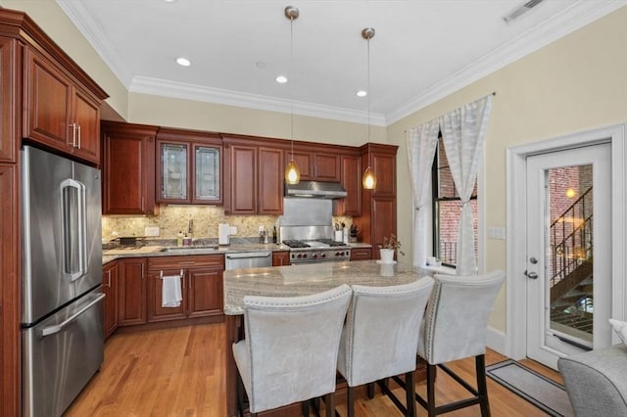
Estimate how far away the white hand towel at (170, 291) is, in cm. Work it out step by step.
Edges: (172, 275), (172, 307)
Real size: about 39.8 cm
Size in the image = 307 - 275 = 32 px
Focal length: about 280 px
Distance from the camera = focal length * real size / size in the image = 280 * 39.8 / 32 = 348.2 cm
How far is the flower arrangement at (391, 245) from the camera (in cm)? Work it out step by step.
Edges: (378, 244), (401, 245)
Real size: about 23.2 cm
Size in the image = sqrt((401 - 378)^2 + (245 - 244)^2) = 23 px
Distance from the camera = focal length * real size / size in the image = 280 * 23.2 / 23 = 282.4 cm
